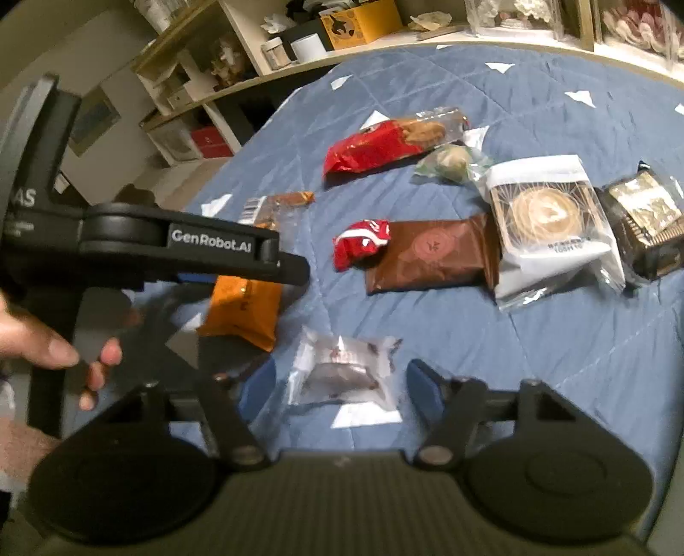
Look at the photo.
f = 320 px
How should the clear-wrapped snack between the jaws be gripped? Gently, so it doesn't get crushed
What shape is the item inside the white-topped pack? Round, with a swirl
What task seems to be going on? A gripper is being lined up to pick up one of the small wrapped snacks on the blue cloth.
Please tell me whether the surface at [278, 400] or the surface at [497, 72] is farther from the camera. surface at [497, 72]
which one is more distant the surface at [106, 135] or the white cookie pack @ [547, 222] surface at [106, 135]
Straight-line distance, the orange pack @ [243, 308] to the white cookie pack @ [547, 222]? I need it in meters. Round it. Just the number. 0.19
